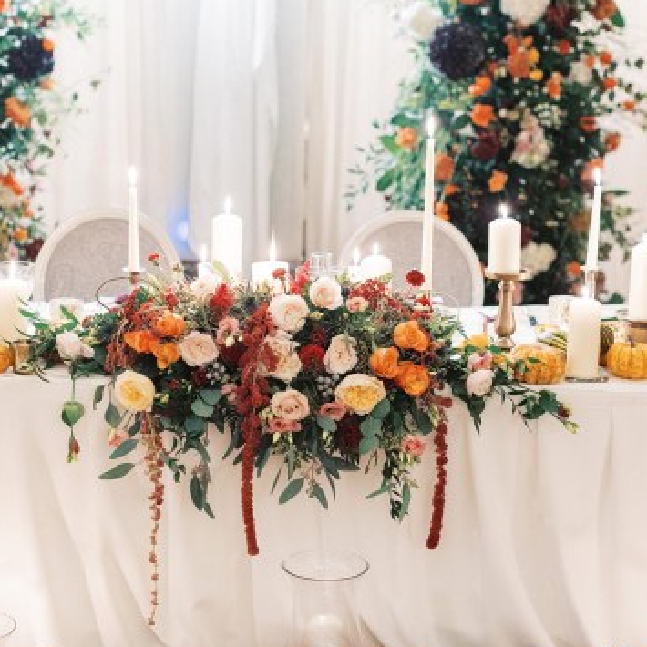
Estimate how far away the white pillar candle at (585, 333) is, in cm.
271.1
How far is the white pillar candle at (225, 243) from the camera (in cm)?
298.0
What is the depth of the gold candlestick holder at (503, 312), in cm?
288.5
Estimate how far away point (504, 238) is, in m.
2.732
